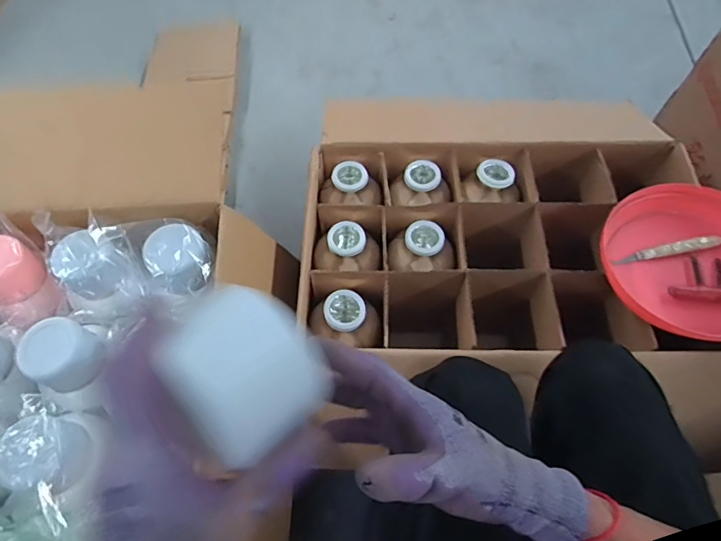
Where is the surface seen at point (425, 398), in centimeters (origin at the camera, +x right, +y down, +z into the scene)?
(4.0, 7.9, 29.5)

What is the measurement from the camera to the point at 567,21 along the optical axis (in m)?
1.372

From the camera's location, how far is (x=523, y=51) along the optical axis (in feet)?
4.392

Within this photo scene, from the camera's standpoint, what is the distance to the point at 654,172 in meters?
0.839

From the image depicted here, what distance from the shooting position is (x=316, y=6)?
1.379m

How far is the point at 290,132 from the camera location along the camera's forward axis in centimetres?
114.8

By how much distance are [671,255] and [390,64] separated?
0.871 meters

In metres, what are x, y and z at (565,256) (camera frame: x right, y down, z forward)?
(0.363, -0.025, 0.860)

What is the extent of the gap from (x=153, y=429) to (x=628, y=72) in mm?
1455

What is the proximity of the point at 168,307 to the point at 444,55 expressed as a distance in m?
1.027

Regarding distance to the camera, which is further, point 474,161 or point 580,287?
point 474,161

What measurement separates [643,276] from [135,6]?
1522 mm

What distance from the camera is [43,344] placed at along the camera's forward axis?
22.71 inches

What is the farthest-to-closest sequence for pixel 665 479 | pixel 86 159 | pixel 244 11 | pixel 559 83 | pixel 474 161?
1. pixel 244 11
2. pixel 559 83
3. pixel 474 161
4. pixel 86 159
5. pixel 665 479

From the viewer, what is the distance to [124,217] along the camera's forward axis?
658 mm

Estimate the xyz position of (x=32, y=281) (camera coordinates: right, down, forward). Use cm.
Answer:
(-47.0, 1.6, 65.2)

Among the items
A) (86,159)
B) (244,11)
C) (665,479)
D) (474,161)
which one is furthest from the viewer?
(244,11)

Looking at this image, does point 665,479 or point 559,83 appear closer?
point 665,479

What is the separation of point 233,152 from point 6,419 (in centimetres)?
72.1

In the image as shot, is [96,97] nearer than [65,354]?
No

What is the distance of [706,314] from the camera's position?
62.8cm

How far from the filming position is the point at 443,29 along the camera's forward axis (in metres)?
1.319

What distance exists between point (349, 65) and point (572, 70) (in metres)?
0.594
